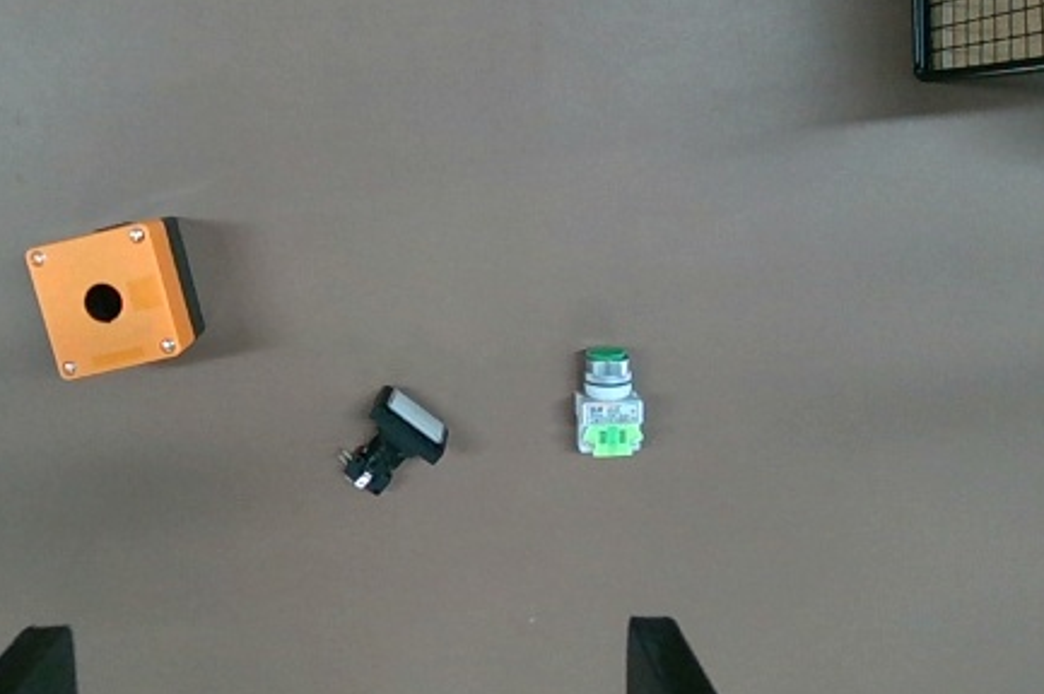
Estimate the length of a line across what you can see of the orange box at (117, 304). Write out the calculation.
Actual span ≈ 7.4 cm
Edges: (100, 233), (132, 364)
Apparent span = √((132 − 100)² + (364 − 233)²) = 135 px
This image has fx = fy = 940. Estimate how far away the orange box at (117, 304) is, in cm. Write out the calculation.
Distance = focal length × actual span ÷ apparent span = 940 × 7.4 ÷ 135 = 51.5 cm
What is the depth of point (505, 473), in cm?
59.7
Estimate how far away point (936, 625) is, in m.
0.613
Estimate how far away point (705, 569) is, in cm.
60.7
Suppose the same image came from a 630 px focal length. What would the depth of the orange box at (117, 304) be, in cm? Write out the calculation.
Distance = focal length × actual span ÷ apparent span = 630 × 7.4 ÷ 135 = 34.5 cm
